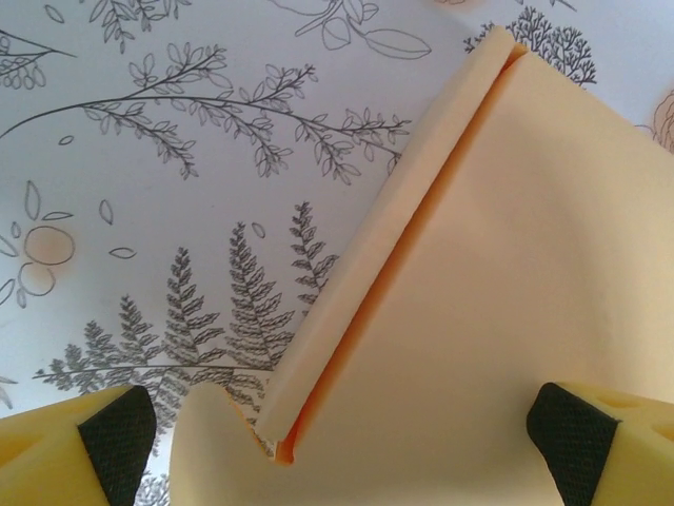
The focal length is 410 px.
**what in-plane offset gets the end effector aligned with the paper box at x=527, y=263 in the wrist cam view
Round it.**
Approximately 5 cm right and 2 cm up.

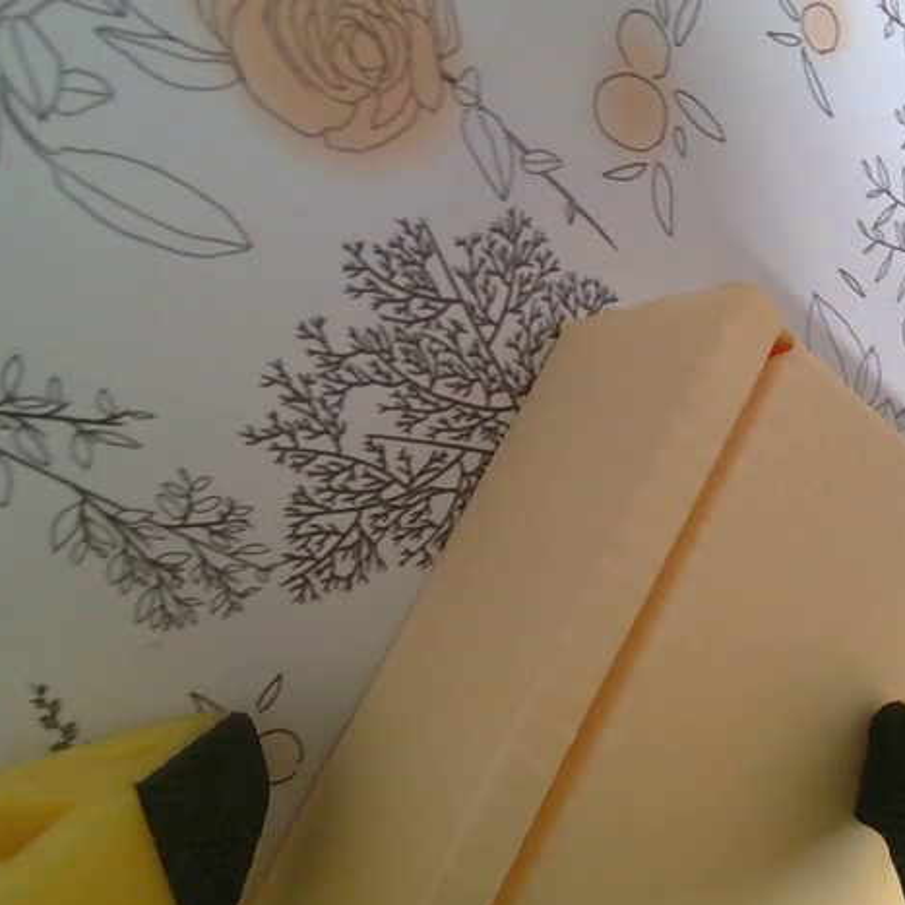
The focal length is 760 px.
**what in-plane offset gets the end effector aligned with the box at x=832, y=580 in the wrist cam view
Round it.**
Approximately 3 cm right and 2 cm up.

